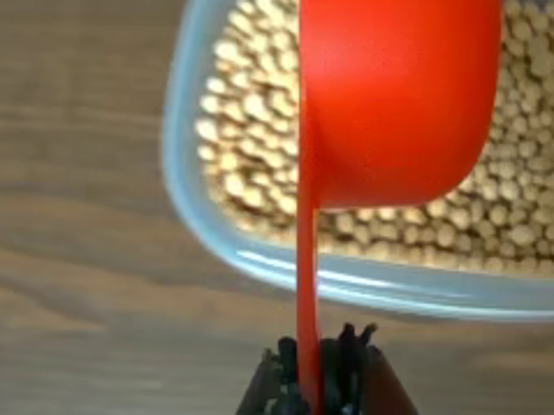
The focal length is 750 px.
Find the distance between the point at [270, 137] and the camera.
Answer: 24.3 centimetres
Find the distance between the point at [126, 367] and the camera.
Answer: 29.4 centimetres
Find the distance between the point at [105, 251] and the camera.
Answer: 30.3 centimetres
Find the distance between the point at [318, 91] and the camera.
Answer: 9.7 centimetres
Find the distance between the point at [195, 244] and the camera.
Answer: 29.9 centimetres
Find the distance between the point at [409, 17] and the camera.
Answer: 9.6 centimetres
